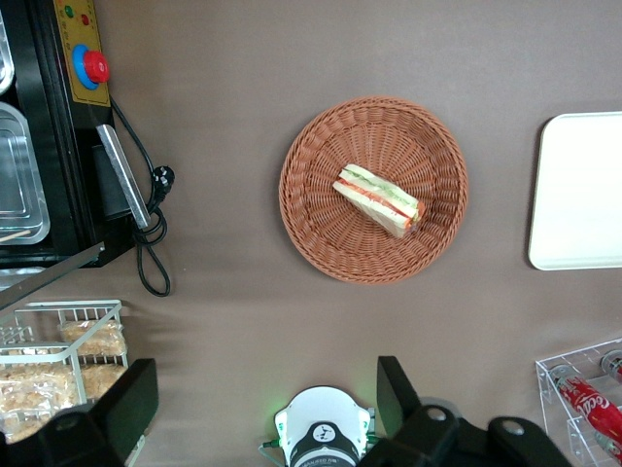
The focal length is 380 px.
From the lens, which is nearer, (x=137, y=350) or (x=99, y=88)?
(x=99, y=88)

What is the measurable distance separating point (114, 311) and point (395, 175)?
54.5cm

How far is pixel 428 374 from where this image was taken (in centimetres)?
73.1

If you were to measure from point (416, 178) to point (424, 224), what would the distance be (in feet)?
0.26

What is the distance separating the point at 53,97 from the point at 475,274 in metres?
0.70

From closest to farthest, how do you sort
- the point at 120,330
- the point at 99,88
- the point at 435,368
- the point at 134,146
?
1. the point at 99,88
2. the point at 134,146
3. the point at 120,330
4. the point at 435,368

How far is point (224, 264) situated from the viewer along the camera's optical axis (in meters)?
0.67

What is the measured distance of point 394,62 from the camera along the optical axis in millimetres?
587

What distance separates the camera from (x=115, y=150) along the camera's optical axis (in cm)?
51.9

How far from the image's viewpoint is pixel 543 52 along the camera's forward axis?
58.2 centimetres

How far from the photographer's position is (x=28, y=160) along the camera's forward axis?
51.2cm

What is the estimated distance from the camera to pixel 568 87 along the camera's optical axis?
23.44 inches

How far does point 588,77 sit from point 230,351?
30.16 inches

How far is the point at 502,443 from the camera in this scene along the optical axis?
0.09 m

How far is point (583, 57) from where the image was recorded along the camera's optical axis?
584 millimetres

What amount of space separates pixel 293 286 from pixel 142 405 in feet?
1.81

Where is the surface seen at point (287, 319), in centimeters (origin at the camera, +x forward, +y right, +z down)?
(70.1, -4.9, 15.1)

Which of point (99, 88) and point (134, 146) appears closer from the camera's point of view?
point (99, 88)

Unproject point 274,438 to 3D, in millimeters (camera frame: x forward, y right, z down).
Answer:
(772, -80, 411)

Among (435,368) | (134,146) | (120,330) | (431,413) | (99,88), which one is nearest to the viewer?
(431,413)

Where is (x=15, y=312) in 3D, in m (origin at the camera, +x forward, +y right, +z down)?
(0.692, -0.552, 0.137)

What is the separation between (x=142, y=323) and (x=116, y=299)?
65 millimetres

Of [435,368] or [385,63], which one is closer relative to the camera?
[385,63]
